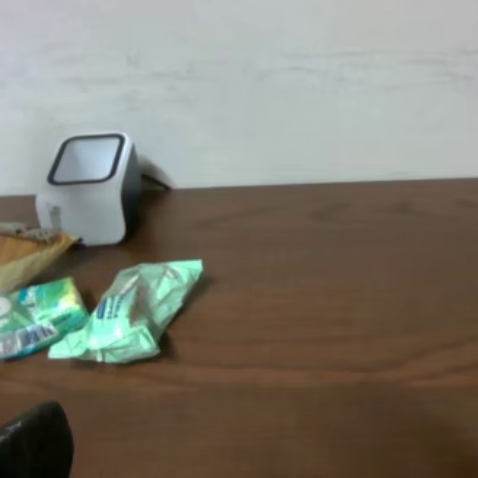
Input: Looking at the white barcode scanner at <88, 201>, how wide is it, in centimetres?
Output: 9.8 centimeters
